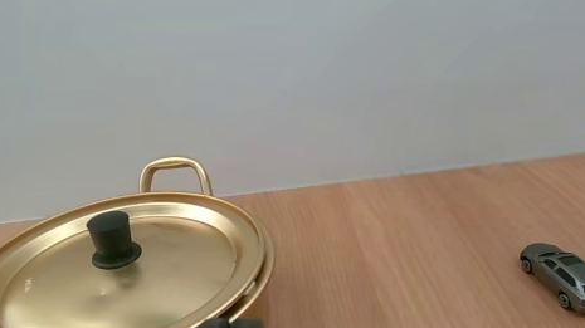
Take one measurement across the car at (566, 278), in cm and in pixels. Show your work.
Real size ≈ 2.8 cm
Opposite edges: (553, 292), (583, 260)
Size in the image = √((583 - 553)² + (292 - 260)²) = 44 px
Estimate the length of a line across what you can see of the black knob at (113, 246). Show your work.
Real size ≈ 3.2 cm
Opposite edges: (102, 213), (120, 266)
Size in the image = √((120 - 102)² + (266 - 213)²) = 56 px
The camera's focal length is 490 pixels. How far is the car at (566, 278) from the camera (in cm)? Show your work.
Distance from the camera = focal length × real size / size in the image = 490 × 2.8 / 44 = 31.2 cm
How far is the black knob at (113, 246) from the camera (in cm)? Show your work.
Distance from the camera = focal length × real size / size in the image = 490 × 3.2 / 56 = 28.0 cm
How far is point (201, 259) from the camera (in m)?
0.278
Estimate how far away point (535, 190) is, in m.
0.444
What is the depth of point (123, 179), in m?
0.491
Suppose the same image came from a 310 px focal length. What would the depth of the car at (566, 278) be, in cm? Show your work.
Distance from the camera = focal length × real size / size in the image = 310 × 2.8 / 44 = 19.7 cm
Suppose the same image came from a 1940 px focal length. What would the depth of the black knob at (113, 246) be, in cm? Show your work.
Distance from the camera = focal length × real size / size in the image = 1940 × 3.2 / 56 = 110.9 cm
